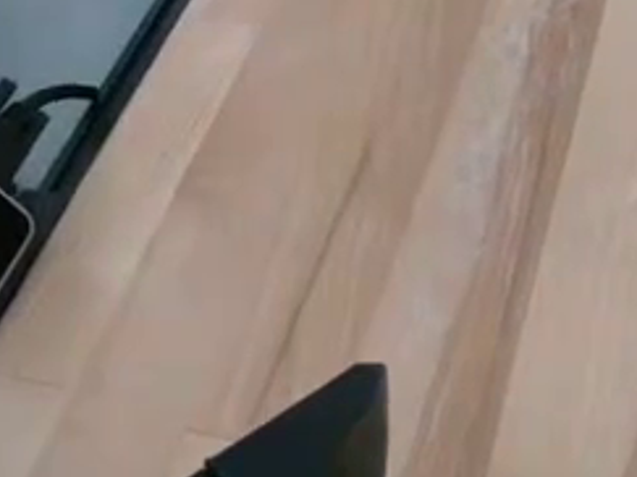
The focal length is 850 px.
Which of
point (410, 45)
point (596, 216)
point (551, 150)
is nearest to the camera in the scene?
point (596, 216)

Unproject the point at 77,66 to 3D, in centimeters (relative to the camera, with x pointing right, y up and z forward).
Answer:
(-46.6, 33.9, 178.5)

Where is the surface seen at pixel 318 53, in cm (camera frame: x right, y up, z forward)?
(0.1, 7.2, 34.0)

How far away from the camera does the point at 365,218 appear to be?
0.933ft

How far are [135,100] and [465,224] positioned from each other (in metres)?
0.16

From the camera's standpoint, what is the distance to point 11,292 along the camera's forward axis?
0.32 m

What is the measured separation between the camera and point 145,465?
0.26 meters

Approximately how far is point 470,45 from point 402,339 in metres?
0.12

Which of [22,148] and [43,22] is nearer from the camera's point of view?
[22,148]

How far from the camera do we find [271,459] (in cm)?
7.8

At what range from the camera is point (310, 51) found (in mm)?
342

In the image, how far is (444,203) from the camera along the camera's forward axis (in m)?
0.28

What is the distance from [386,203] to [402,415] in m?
0.08

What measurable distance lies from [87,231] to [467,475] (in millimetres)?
172

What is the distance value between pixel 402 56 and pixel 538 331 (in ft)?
0.43

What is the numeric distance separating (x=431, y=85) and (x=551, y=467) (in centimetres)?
15.0

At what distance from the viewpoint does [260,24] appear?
0.36 metres

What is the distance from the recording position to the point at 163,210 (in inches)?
12.55

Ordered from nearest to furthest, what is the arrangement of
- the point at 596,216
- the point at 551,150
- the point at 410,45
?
the point at 596,216
the point at 551,150
the point at 410,45

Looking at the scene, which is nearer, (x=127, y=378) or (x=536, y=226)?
(x=536, y=226)

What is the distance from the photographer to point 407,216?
0.28 metres

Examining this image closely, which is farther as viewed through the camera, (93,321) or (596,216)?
(93,321)

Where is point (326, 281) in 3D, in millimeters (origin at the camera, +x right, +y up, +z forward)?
(3, -14, 275)
